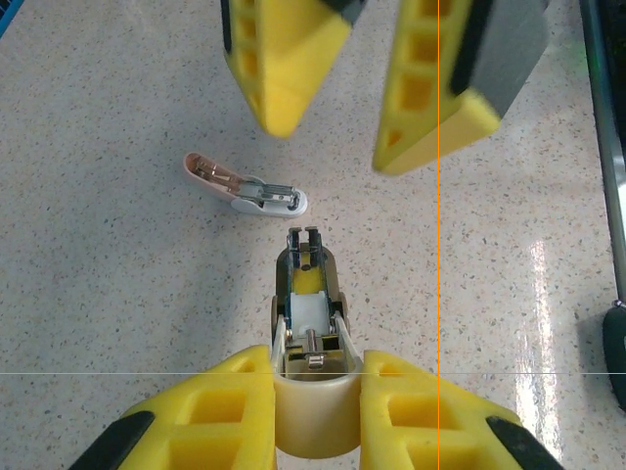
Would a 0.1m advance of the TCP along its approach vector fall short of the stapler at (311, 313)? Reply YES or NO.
NO
